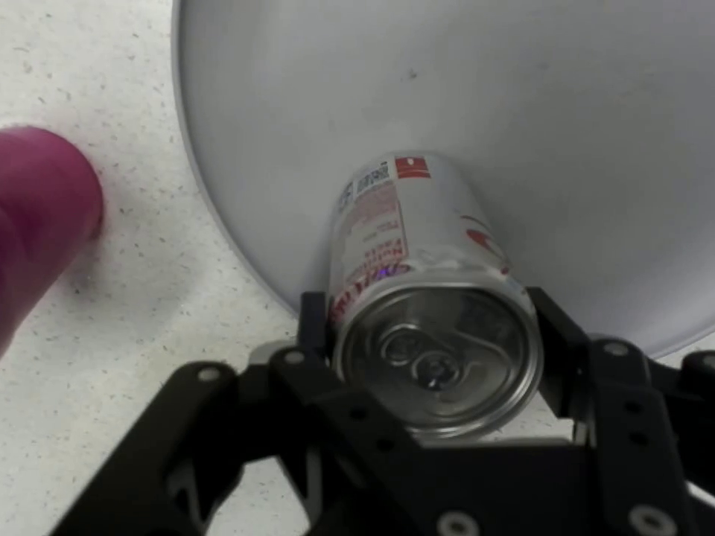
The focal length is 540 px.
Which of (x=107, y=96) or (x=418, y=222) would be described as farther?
(x=107, y=96)

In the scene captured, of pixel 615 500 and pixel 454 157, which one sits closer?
pixel 615 500

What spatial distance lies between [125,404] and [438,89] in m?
0.22

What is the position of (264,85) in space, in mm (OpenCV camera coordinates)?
(-36, -71, 209)

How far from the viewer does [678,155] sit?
22.2 centimetres

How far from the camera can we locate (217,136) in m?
0.21

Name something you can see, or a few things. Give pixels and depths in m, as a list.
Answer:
- silver can [430,231]: 0.158 m

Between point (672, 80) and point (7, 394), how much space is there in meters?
0.34

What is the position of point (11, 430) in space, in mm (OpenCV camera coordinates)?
(-195, 92, 295)

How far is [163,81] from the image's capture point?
214 millimetres

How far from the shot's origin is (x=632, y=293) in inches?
9.78

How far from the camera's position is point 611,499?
75 millimetres

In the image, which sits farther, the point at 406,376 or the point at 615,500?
the point at 406,376

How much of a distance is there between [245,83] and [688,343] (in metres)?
0.22

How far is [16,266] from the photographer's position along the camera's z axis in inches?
6.21

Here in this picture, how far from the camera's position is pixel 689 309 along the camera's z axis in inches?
9.75

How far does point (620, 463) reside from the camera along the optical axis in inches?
3.23
